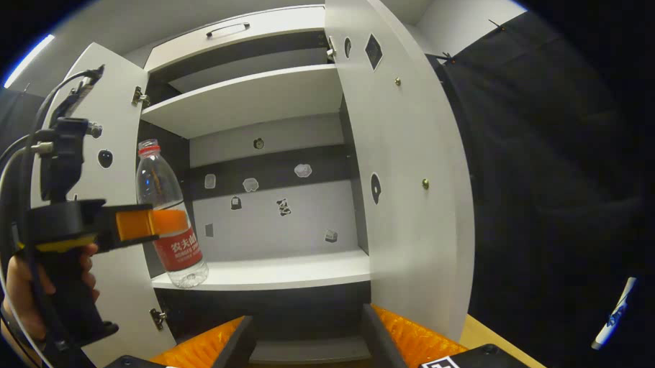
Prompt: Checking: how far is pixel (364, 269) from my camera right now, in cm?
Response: 40.6 centimeters.

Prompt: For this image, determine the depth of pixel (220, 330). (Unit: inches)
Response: 3.8 inches.

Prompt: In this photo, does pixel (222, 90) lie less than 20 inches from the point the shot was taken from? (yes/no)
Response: Yes.

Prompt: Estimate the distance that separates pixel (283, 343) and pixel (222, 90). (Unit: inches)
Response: 24.9 inches.

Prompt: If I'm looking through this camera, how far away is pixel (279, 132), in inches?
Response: 27.1 inches.

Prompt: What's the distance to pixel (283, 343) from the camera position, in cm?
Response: 38.2 centimeters.

